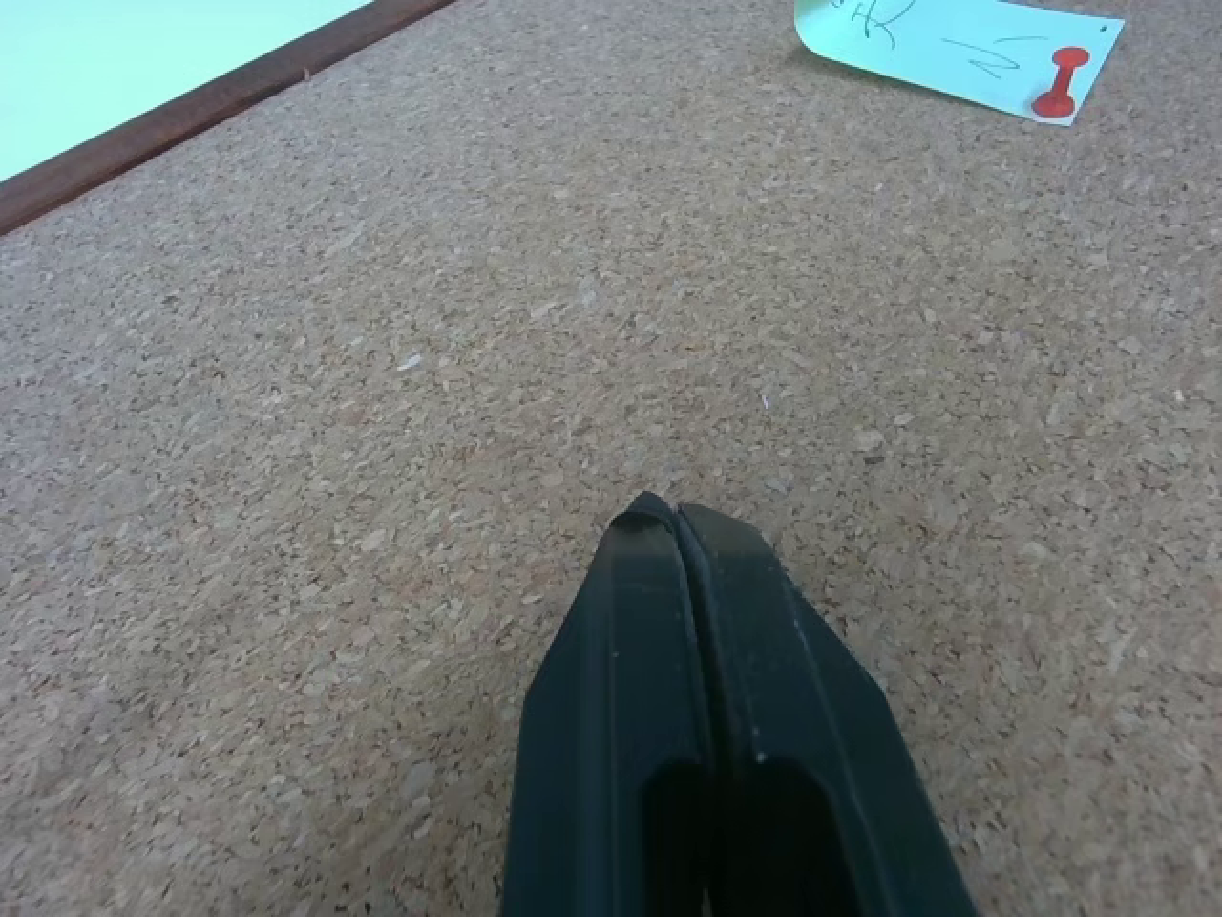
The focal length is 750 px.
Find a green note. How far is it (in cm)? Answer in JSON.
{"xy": [957, 42], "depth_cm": 18.5}
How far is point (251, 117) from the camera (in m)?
0.194
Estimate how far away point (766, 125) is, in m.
0.170
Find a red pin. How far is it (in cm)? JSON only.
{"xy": [1062, 81], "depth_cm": 17.1}
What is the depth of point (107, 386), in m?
0.137
